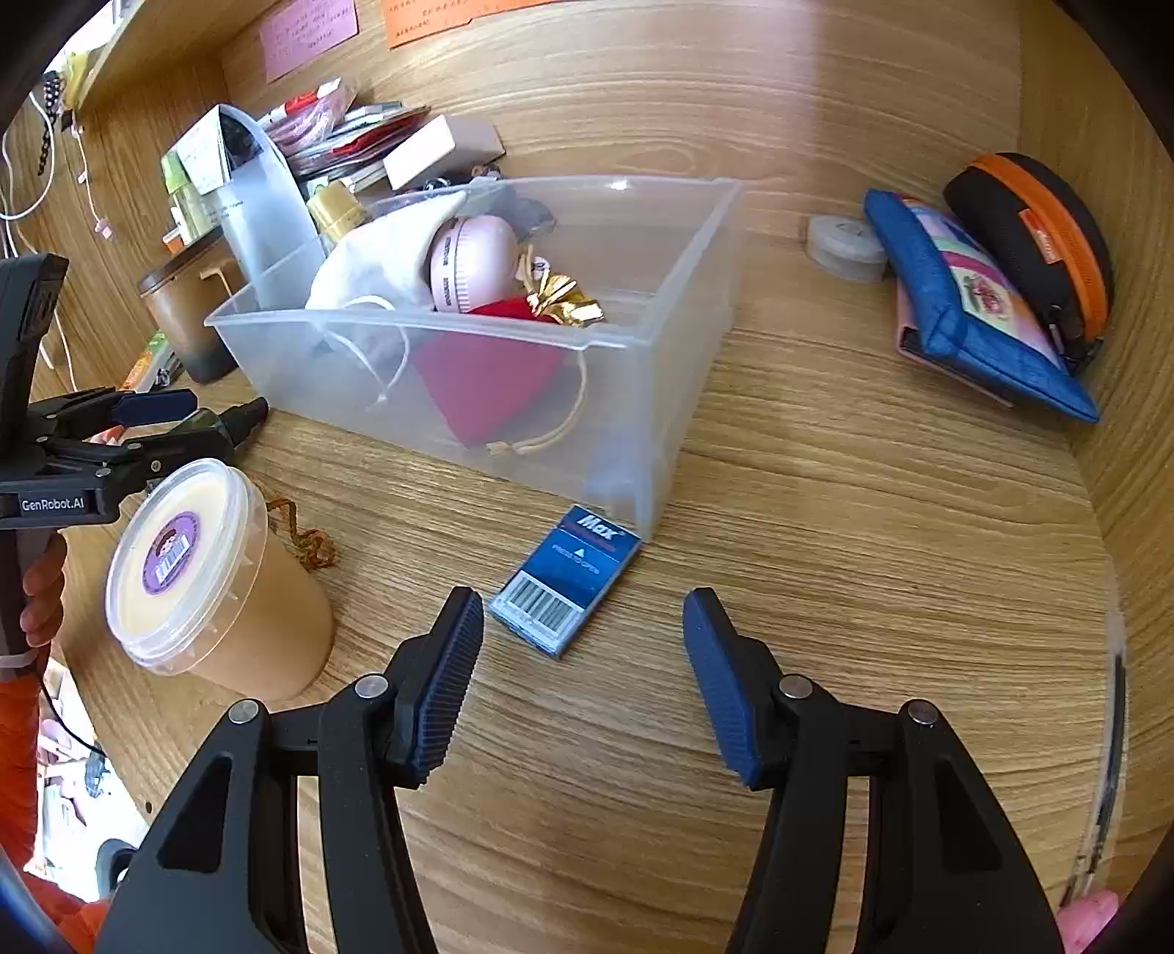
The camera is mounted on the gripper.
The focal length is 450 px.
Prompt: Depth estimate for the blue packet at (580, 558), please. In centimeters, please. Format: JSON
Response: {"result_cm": 14.1}

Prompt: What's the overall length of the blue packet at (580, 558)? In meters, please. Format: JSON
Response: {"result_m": 0.047}

